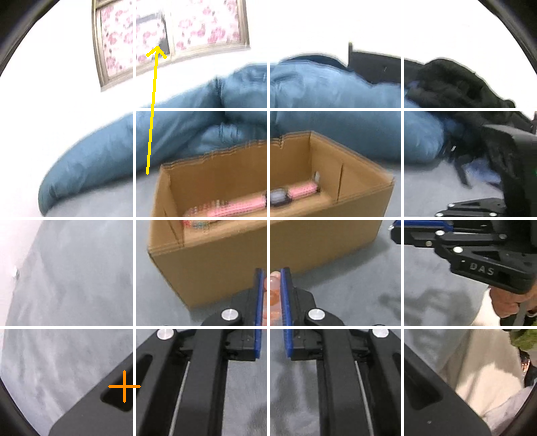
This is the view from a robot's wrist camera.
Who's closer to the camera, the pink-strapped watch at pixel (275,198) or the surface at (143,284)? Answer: the surface at (143,284)
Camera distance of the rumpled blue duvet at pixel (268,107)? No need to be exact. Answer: 46 cm
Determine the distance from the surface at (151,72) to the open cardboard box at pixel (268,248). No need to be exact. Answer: 186 cm
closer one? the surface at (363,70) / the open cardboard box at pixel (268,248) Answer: the open cardboard box at pixel (268,248)
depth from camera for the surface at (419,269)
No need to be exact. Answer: 25 cm
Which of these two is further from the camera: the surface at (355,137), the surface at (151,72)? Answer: the surface at (151,72)
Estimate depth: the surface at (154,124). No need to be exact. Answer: 48 cm
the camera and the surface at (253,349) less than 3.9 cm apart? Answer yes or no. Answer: no
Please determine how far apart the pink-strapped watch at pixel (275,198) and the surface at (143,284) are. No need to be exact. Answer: 27 cm
